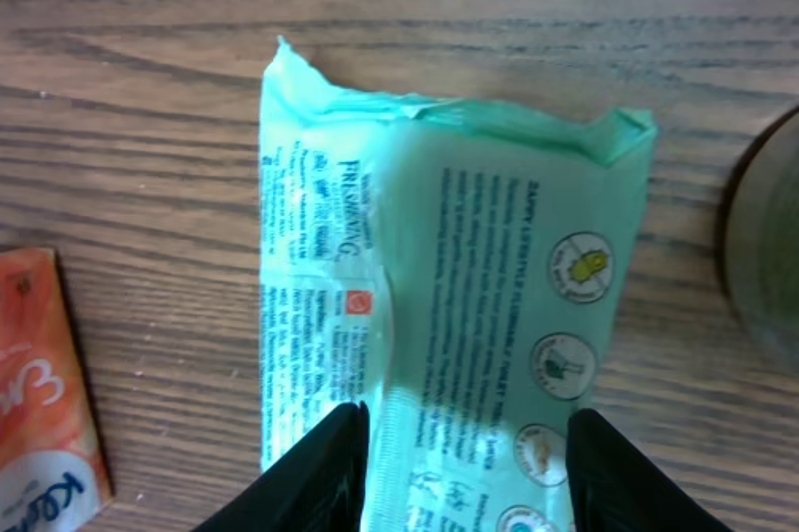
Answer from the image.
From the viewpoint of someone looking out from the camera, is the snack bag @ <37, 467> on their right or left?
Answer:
Left.
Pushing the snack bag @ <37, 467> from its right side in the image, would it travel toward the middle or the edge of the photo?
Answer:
The edge.
